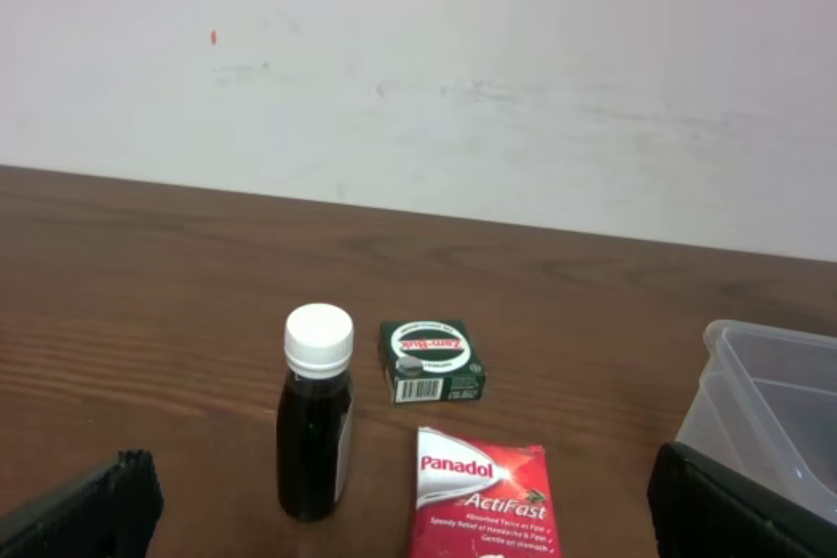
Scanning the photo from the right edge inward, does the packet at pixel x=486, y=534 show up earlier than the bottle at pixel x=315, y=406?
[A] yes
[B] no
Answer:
A
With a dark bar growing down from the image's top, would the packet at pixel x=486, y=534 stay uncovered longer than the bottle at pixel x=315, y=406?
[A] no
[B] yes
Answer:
B
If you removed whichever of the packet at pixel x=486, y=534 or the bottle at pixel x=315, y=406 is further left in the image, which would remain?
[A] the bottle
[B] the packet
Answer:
B
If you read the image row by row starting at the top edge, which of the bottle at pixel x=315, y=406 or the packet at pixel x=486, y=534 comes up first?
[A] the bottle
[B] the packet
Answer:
A
